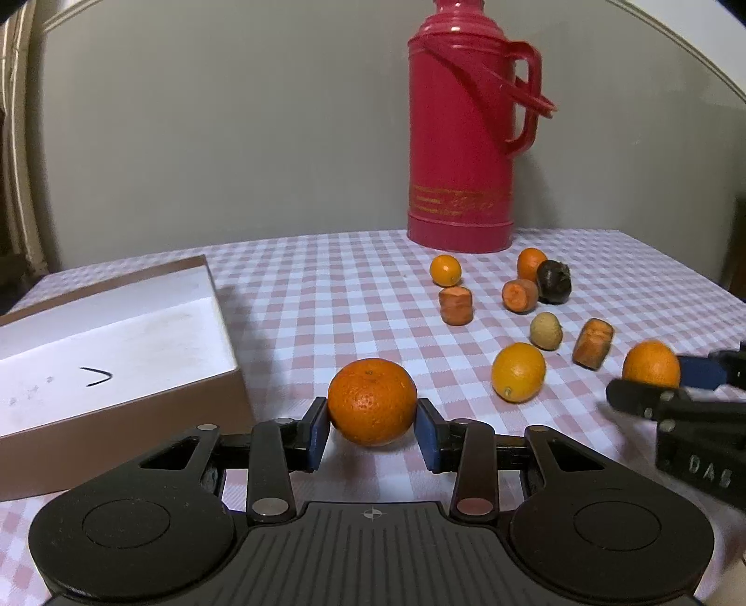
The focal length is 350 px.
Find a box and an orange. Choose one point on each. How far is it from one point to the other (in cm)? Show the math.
Box: at (112, 367), depth: about 21.8 cm
Orange: at (371, 400), depth: about 13.6 cm
Gap across the image: about 20.7 cm
Depth gap = 21.8 - 13.6 = 8.2 cm
Total distance = sqrt(gap across the image^2 + depth gap^2) = sqrt(20.7^2 + 8.2^2) = 22.3 cm
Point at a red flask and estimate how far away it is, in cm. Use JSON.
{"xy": [465, 87], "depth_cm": 32.9}
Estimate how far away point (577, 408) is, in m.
0.183
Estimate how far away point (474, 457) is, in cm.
8.2
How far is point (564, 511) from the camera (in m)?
0.054
